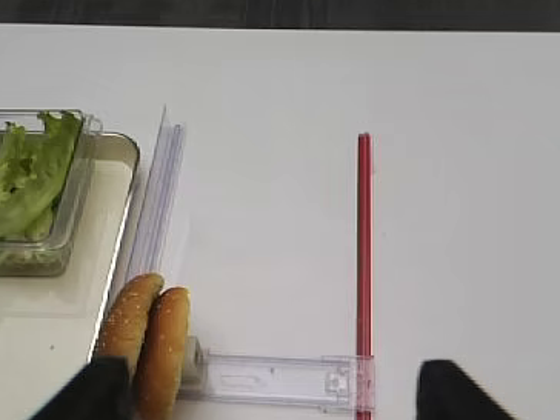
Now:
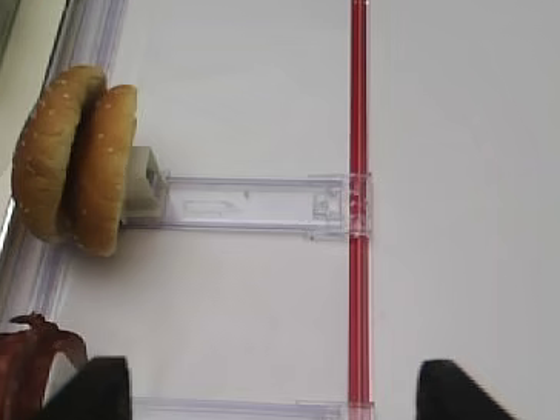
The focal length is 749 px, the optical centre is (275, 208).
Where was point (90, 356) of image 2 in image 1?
out of view
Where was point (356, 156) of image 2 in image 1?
[361, 339]
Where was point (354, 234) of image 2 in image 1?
[359, 409]
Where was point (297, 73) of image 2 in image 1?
[314, 261]
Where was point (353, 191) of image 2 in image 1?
[358, 371]
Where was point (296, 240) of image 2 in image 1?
[312, 413]
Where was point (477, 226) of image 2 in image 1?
hidden
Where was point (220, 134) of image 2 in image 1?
[251, 315]
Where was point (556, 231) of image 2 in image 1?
[524, 411]
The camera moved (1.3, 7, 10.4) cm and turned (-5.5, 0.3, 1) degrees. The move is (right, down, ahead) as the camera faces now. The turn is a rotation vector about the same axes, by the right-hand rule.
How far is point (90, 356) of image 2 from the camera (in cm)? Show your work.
In image 1: out of view, so can't triangulate
Estimated depth ≈ 37.7 cm
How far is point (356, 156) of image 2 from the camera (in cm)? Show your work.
In image 1: (361, 339)
Lens distortion: small
Corrected for the turn = (361, 339) rotated by (5.5, -0.3, -1) degrees = (358, 264)
Parallax in y = 264 − 156 = 108 px
Pixels from centre = 264 − 208 = 56 px
Depth = (focal length × move down − pixels from centre × move ahead) / parallax = (749 × 7 − 56 × 10.4) / 108 = (5243 − 582.4) / 108 = 4660.6 / 108 = 43.2 cm
